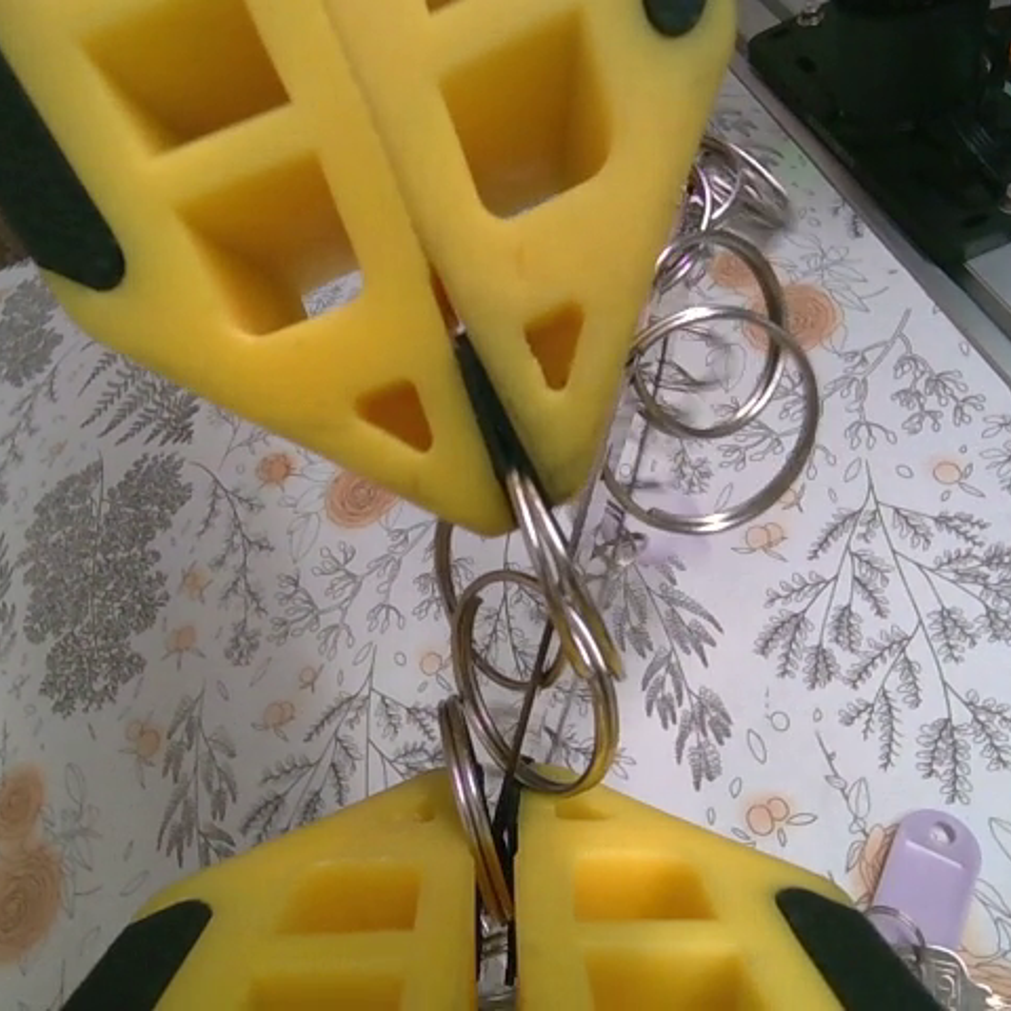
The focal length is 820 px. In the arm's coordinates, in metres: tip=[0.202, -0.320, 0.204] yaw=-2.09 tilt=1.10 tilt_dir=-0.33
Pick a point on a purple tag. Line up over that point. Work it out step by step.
Purple tag: pixel (925, 885)
Going straight down, the gripper lands at: (720, 972)
Gap right in the image: about 0.060 m
Gap up in the image: about 0.019 m
Image right, in the arm's axes = (cos(yaw), sin(yaw)) = (cos(-2.09), sin(-2.09)) = (-0.496, -0.868)
Image up, in the arm's axes = (-sin(yaw), cos(yaw)) = (0.868, -0.496)
Move = gap right * image right + gap up * image up = 0.060 * (-0.496, -0.868) + 0.019 * (0.868, -0.496) = (-0.013, -0.062) m
Goal = tip + move = (0.202, -0.320) + (-0.013, -0.062) = (0.189, -0.382) m
Distance to move = sqrt((-0.013)^2 + (-0.062)^2) = 0.063 m
Lined up before moving (within 0.02 m)? 0.063 >= 0.02, so no
